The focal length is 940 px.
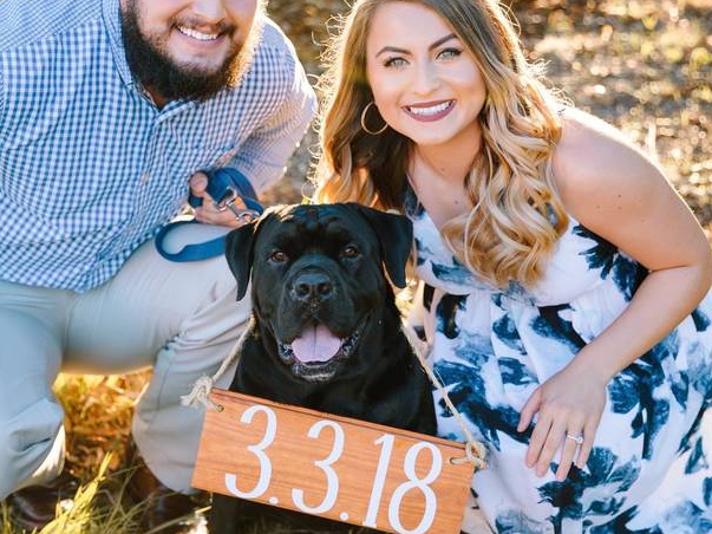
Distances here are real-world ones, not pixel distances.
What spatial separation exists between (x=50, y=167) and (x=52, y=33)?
414 mm

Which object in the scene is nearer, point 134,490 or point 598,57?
point 134,490

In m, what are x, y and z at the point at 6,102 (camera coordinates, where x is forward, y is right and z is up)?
(2.73, -1.04, 0.49)

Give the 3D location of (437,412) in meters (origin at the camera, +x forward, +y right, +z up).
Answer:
(3.02, 0.25, -0.46)

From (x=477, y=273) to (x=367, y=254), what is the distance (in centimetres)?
39

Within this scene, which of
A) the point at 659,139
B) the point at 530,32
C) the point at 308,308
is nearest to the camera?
the point at 308,308

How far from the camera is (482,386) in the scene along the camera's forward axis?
2952mm

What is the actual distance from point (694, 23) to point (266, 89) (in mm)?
4045

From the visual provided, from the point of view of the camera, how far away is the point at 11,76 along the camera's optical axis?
2.70 metres

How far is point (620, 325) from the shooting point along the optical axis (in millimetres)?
2765

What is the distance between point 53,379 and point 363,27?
1.47 m

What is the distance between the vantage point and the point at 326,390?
8.98 feet

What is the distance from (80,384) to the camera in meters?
3.44

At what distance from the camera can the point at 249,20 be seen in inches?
116

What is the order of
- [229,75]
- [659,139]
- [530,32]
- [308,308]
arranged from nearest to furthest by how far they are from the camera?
1. [308,308]
2. [229,75]
3. [659,139]
4. [530,32]

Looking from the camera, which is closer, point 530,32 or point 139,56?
point 139,56

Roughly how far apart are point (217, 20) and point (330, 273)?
0.90m

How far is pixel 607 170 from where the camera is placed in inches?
105

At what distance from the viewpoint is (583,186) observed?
270cm

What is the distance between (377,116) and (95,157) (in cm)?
91

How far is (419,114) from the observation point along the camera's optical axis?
8.91 ft

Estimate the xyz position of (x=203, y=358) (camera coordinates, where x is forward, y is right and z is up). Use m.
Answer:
(3.20, -0.52, -0.31)
